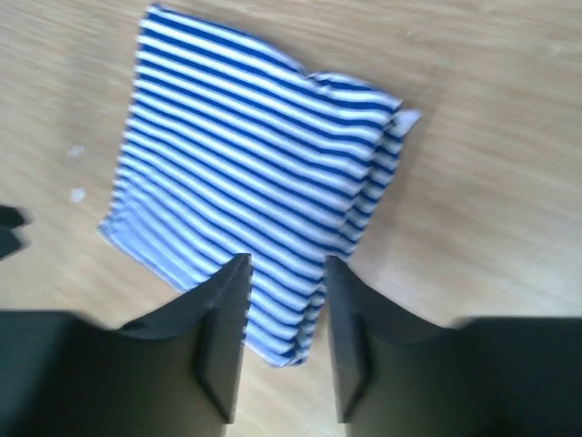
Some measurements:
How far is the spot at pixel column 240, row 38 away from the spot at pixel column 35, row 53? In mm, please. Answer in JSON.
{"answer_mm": 258}
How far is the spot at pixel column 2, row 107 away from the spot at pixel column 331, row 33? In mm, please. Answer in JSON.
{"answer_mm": 377}
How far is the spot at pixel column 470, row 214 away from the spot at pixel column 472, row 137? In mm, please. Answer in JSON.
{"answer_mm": 41}
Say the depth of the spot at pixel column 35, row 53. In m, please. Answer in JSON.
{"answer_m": 0.344}
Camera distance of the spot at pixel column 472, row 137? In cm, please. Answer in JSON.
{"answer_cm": 18.8}
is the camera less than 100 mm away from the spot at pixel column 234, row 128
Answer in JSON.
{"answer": false}
